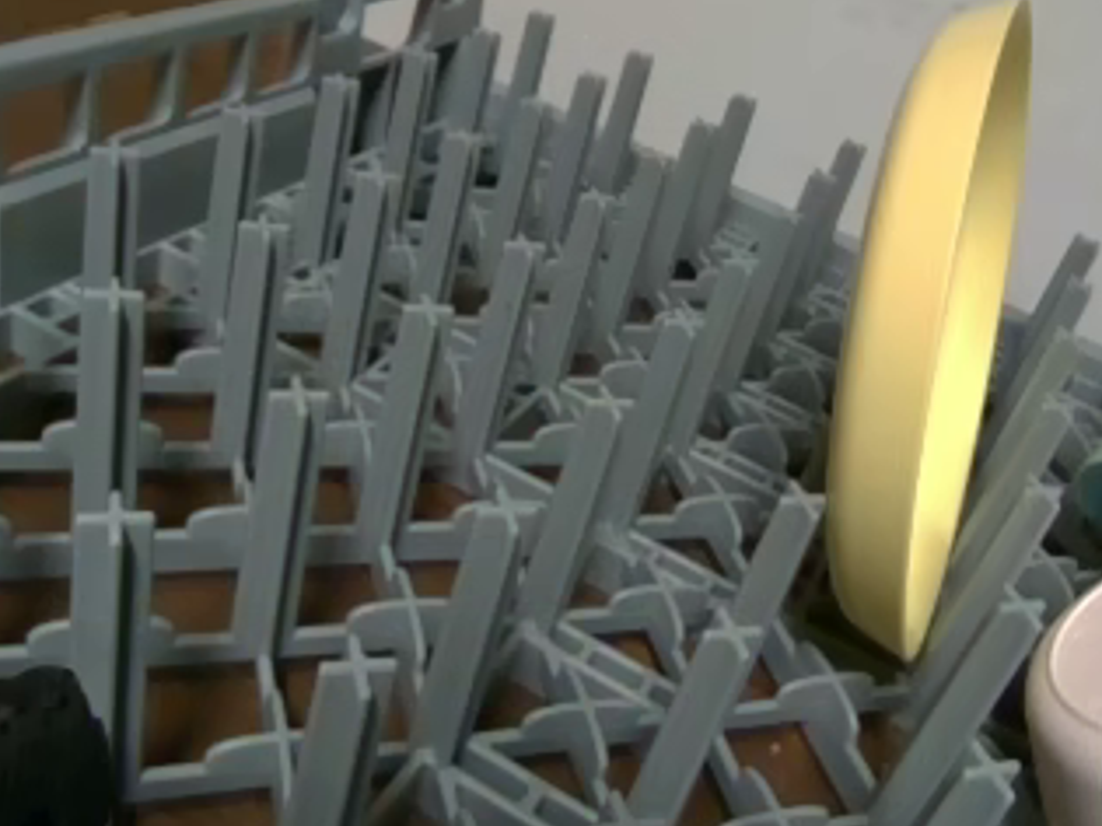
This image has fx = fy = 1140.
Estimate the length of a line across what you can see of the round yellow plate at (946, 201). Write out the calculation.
Real size ≈ 15.6 cm
Edges: (868, 632), (979, 8)
Size in the image = sqrt((979 - 868)^2 + (632 - 8)^2) = 634 px
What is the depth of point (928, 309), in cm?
24.4
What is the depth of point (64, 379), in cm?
35.6
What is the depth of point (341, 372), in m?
0.387
